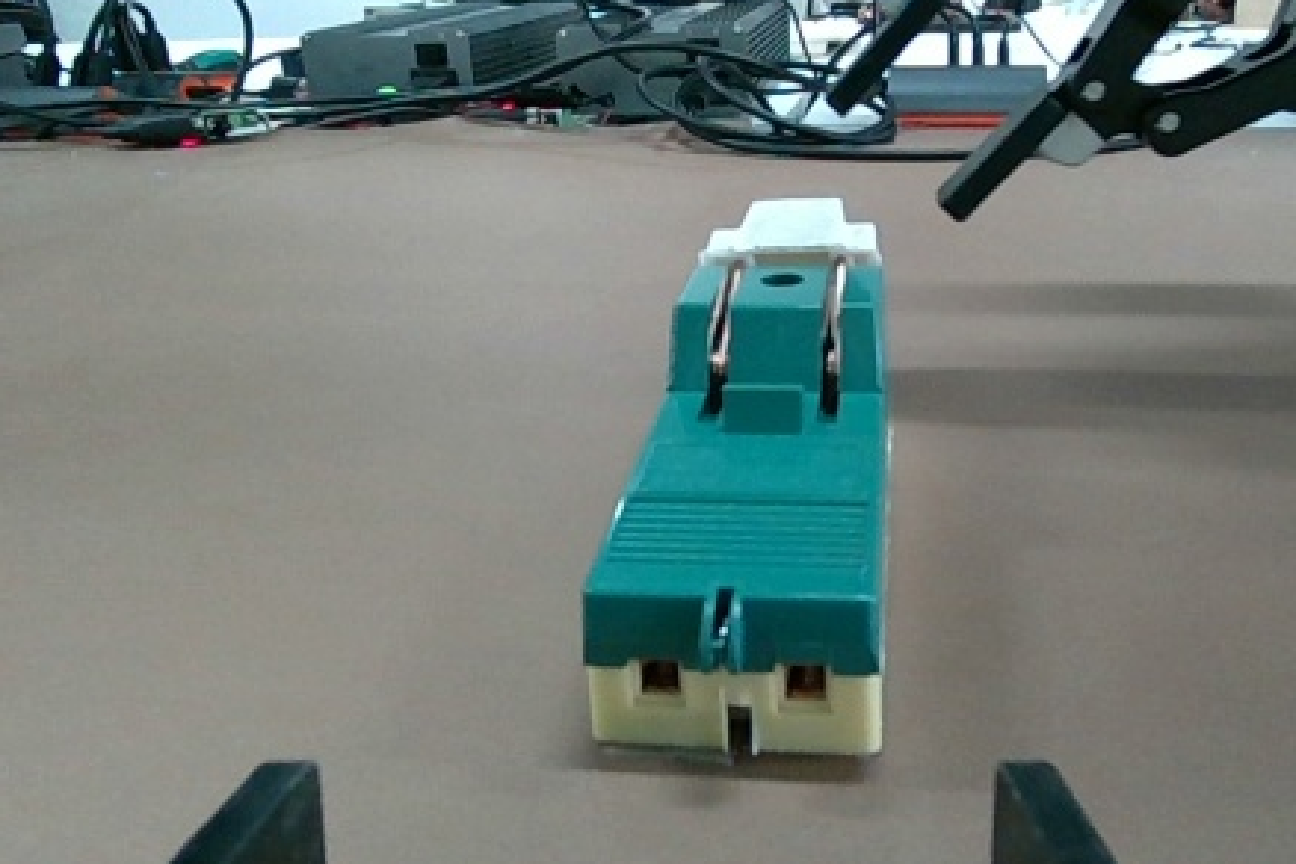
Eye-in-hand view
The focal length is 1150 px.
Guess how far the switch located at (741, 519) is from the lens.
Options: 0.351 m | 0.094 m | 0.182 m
0.182 m
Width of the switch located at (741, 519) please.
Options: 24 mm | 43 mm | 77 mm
43 mm
